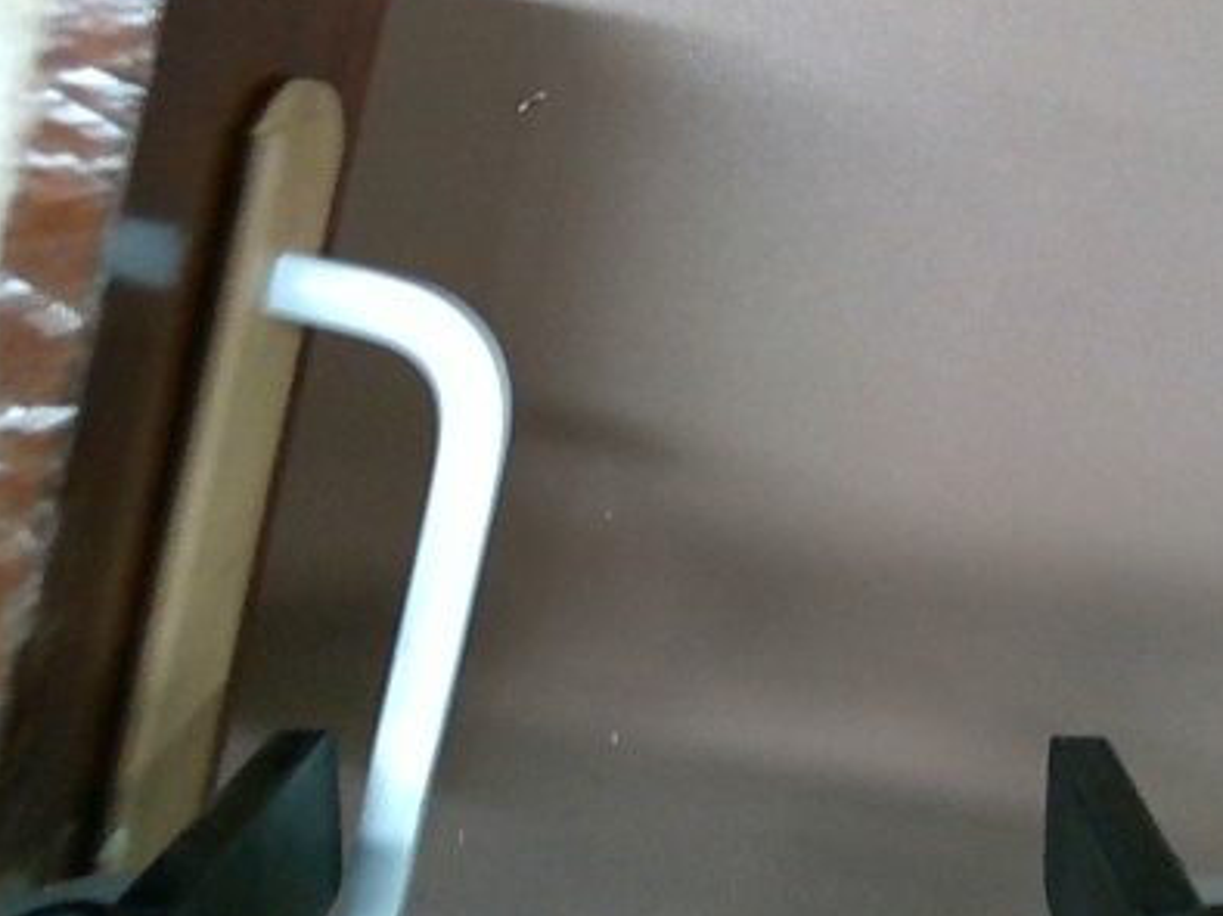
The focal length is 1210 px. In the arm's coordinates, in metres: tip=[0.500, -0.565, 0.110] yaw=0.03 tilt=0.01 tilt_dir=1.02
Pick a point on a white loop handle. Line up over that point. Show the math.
White loop handle: at (442, 495)
Going straight down, the gripper lands at: (726, 546)
Error right in the picture ~ -0.029 m
Error up in the picture ~ 0.043 m
Picture right, in the arm's axes = (cos(yaw), sin(yaw)) = (cos(0.03), sin(0.03)) = (1.000, 0.030)
Picture up, in the arm's axes = (-sin(yaw), cos(yaw)) = (-0.030, 1.000)
Move = error right * picture right + error up * picture up = -0.029 * (1.000, 0.030) + 0.043 * (-0.030, 1.000) = (-0.030, 0.042) m
New position = tip + move = (0.500, -0.565) + (-0.030, 0.042) = (0.470, -0.523) m
Length of the move = sqrt((-0.030)**2 + 0.042**2) = 0.052 m
Already lined up (within 0.02 m)? 0.052 >= 0.02, so no
